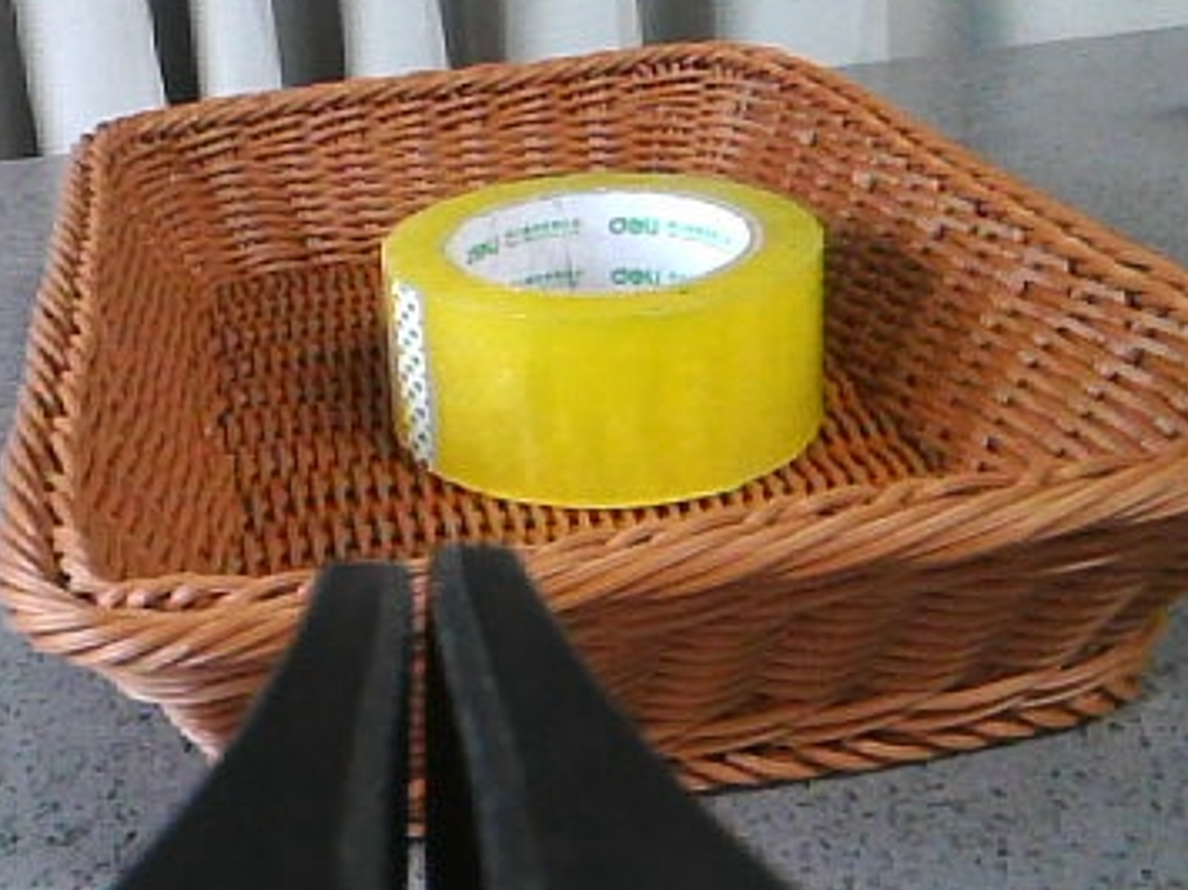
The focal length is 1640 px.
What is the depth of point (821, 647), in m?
0.282
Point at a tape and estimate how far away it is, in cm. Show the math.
Pixel: (604, 339)
Opposite edges: (389, 341), (821, 341)
Apparent size = 821 - 389 = 432 px
True size: about 10.4 cm
Depth = focal length * true size / apparent size = 1640 * 10.4 / 432 = 39.5 cm
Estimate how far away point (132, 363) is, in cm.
38.4
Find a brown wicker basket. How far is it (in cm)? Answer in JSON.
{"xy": [1065, 426], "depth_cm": 35.4}
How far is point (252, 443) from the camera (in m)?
0.429
